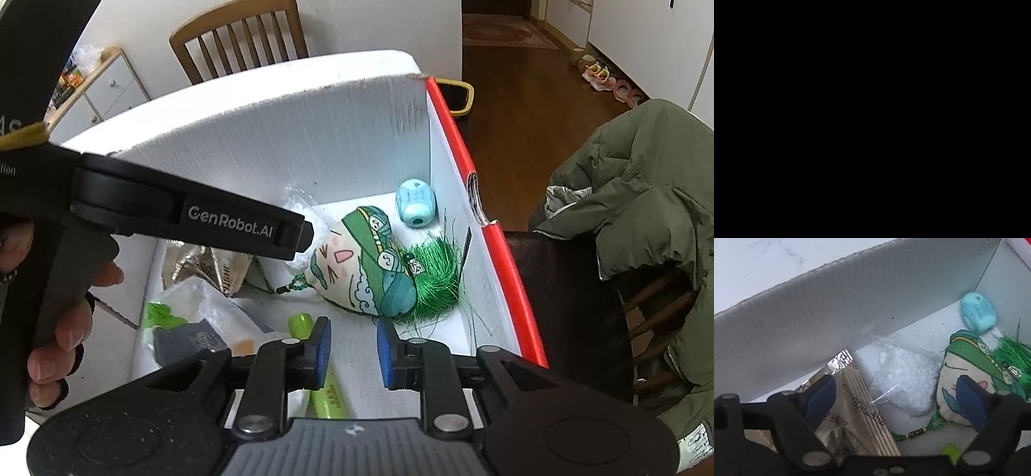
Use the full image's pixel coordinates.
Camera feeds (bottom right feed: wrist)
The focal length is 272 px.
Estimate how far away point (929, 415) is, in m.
0.19
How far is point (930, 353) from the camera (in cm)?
20.8
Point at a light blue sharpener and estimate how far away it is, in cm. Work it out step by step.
Location: (978, 312)
Edges: (966, 294), (987, 331)
Span in pixels = sqrt((987 - 966)^2 + (331 - 294)^2) = 43 px
Physical span: about 3.8 cm
Distance from the camera = focal length * physical span / span in pixels = 272 * 3.8 / 43 = 24.0 cm
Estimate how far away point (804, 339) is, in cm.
16.5
